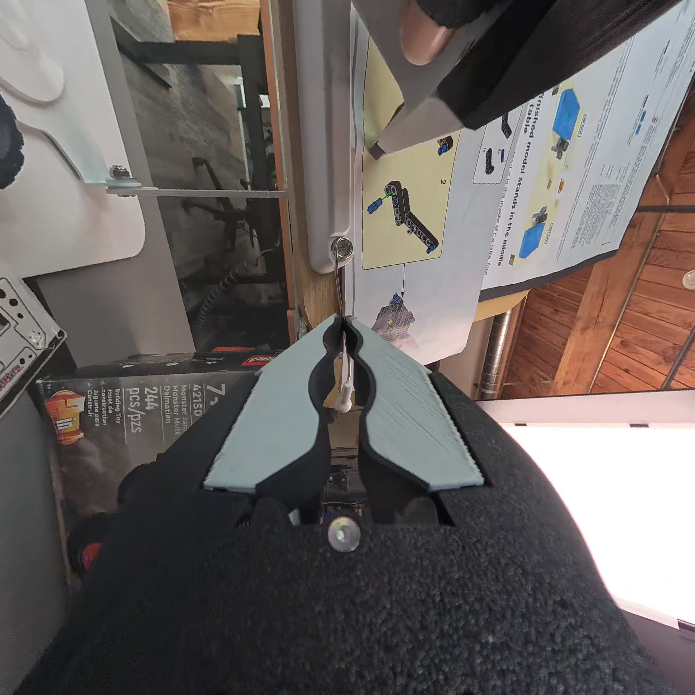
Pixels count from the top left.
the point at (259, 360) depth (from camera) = 18 cm.
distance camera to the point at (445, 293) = 21 cm.
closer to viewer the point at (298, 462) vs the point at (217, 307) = The point at (298, 462).
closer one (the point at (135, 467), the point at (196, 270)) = The point at (135, 467).
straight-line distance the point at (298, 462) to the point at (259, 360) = 12 cm.
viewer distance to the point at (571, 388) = 297 cm.
